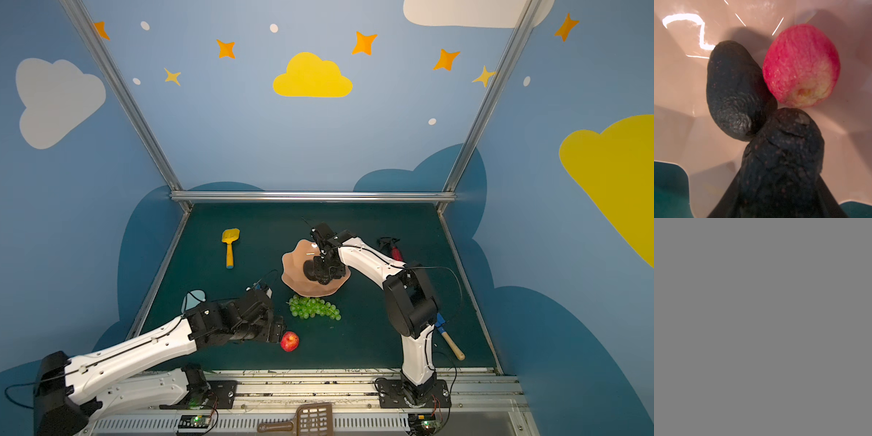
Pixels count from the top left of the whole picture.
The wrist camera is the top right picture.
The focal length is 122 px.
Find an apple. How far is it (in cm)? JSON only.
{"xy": [801, 63], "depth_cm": 7.5}
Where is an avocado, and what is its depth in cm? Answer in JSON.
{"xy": [733, 90], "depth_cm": 8.8}
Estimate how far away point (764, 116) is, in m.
0.092
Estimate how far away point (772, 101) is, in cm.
10.0
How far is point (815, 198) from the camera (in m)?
0.061
